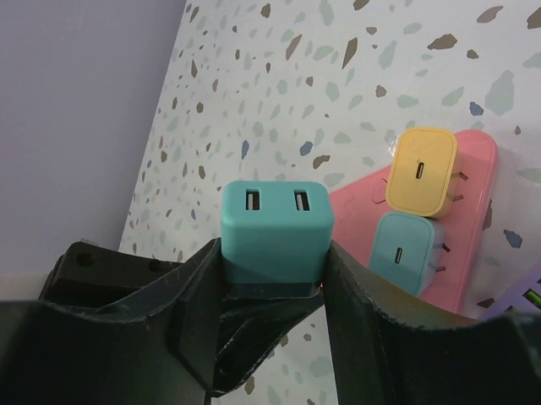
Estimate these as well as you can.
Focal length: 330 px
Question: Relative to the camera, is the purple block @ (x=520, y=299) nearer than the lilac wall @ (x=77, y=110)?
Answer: yep

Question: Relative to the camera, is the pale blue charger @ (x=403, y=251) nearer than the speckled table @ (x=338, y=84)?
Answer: yep

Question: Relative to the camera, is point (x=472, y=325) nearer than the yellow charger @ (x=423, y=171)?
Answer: yep

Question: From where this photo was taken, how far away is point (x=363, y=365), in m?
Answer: I'd estimate 0.074 m.

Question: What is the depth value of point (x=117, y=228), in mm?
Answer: The camera is 628 mm from point (x=117, y=228).

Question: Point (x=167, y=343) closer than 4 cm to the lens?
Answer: nope

